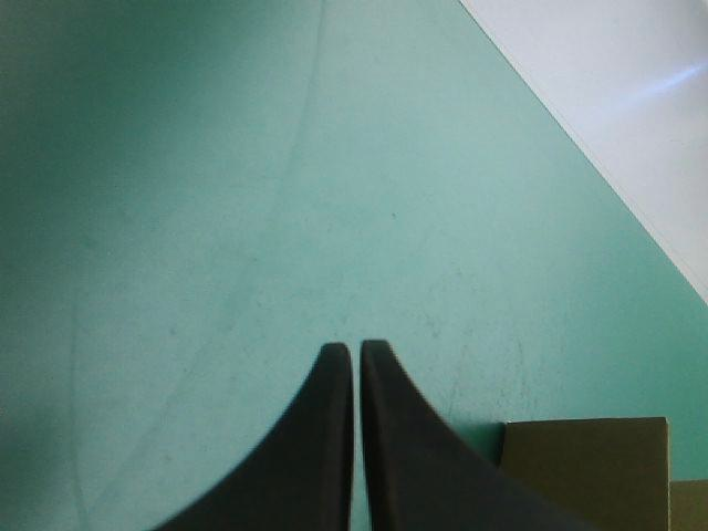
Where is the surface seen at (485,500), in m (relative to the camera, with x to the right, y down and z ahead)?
(0.015, 0.030, 0.063)

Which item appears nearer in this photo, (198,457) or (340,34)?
(198,457)

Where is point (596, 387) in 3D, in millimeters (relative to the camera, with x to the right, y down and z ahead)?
(219, 133, 490)

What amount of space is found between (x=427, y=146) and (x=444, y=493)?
0.39 meters

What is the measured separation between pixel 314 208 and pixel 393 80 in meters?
0.15

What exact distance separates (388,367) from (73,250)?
0.18m

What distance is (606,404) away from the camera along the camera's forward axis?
492mm

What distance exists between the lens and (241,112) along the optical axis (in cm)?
32.0

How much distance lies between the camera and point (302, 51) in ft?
1.22

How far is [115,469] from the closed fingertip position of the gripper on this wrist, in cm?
15.2

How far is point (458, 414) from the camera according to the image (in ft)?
1.19

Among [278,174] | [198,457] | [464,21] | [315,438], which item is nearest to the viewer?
[315,438]

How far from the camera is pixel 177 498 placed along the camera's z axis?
0.765ft

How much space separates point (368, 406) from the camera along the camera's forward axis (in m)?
0.10

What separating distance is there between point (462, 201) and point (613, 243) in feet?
0.87

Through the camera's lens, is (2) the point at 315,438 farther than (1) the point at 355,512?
No

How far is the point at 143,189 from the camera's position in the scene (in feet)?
0.87

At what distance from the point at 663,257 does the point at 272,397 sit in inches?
24.15

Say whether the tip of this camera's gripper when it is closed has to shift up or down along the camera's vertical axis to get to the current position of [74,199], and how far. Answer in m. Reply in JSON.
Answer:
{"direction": "up", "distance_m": 0.049}

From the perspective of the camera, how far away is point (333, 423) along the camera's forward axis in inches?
3.28

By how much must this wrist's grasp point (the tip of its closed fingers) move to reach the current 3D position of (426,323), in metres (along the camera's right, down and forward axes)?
(0.050, 0.026, 0.250)

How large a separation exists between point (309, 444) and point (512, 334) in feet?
1.25

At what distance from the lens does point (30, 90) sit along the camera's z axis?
245 mm

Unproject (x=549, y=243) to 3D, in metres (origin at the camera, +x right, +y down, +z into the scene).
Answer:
(0.188, 0.005, 0.518)

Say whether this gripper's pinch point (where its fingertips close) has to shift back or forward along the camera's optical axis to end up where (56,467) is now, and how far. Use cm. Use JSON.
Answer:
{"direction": "forward", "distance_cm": 8.9}

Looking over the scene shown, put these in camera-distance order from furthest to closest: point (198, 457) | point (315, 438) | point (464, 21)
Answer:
point (464, 21)
point (198, 457)
point (315, 438)

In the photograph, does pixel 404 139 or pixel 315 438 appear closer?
pixel 315 438
